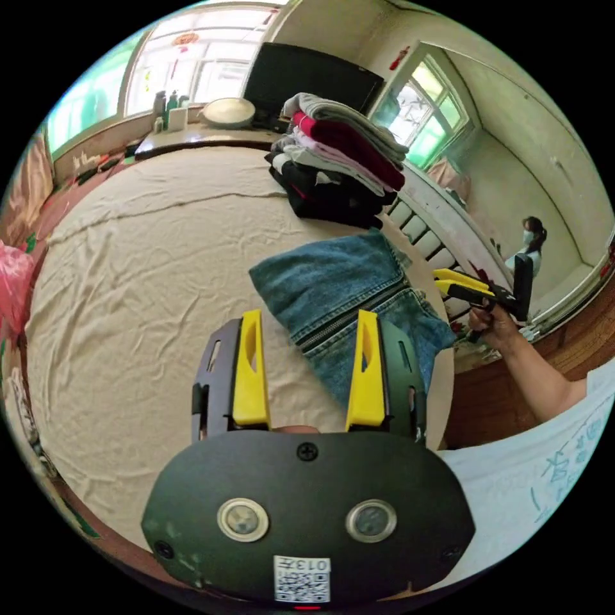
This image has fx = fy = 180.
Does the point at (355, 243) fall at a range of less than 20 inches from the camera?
yes
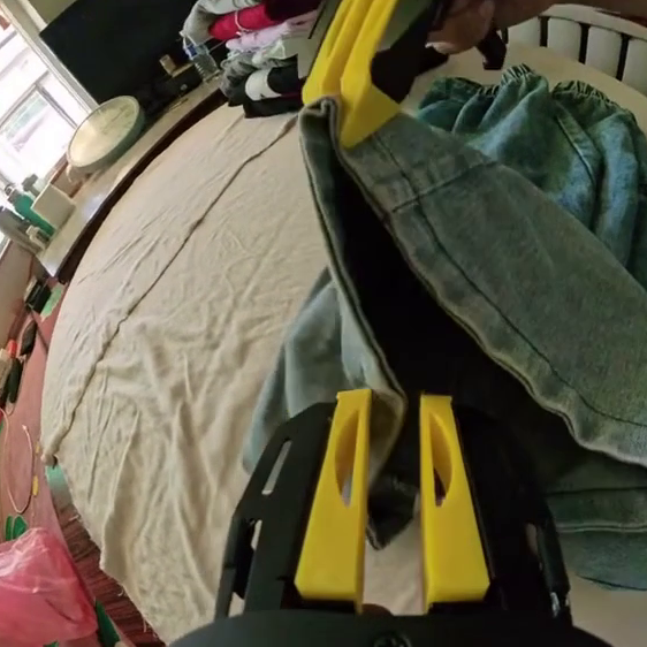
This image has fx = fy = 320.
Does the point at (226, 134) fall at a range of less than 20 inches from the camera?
no
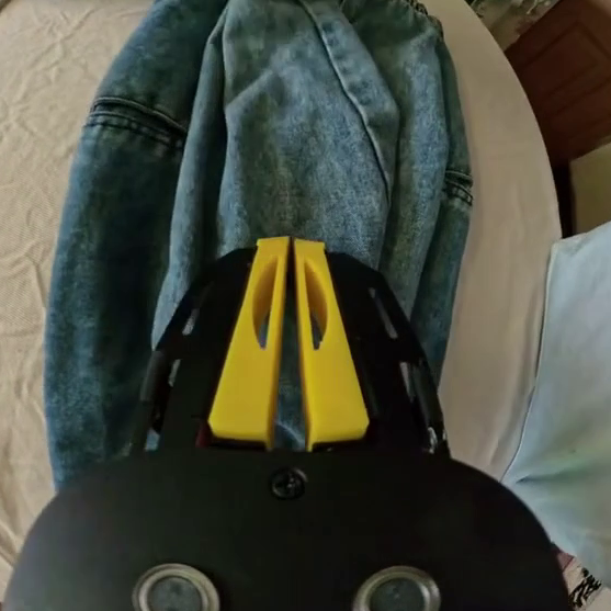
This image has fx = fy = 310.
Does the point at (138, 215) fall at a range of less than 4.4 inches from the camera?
no
